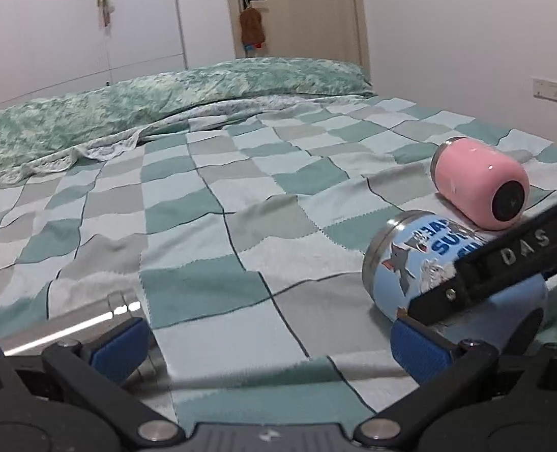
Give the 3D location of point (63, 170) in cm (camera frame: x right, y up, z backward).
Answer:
(-50.8, 13.1, -79.2)

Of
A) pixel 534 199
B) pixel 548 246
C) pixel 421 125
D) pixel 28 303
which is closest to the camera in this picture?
pixel 548 246

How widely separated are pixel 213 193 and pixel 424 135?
1.377 ft

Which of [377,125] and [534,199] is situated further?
[377,125]

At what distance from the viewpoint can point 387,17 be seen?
6.856 feet

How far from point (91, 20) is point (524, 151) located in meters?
2.109

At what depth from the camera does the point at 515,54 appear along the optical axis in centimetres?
138.2

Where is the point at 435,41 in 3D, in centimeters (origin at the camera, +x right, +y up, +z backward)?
(88.3, 103.1, -183.0)

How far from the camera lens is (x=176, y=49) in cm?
193.9

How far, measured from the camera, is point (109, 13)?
1.719 meters

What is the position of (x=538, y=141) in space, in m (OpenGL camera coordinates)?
(0.469, 0.151, -0.556)

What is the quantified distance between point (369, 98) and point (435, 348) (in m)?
1.055

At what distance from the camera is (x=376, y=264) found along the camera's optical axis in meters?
0.242

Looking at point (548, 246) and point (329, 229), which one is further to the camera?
point (329, 229)

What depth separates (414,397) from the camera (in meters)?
0.071

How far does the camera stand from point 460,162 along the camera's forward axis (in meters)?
0.379

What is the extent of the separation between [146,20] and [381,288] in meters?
2.131

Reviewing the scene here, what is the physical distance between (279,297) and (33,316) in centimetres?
23.0

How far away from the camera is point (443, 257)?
0.672 ft

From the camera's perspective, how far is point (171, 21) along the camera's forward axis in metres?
1.864

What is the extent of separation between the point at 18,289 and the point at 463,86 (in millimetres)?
2069

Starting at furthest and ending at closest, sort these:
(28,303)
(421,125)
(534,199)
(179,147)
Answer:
(179,147), (421,125), (534,199), (28,303)

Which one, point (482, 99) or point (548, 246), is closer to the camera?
point (548, 246)
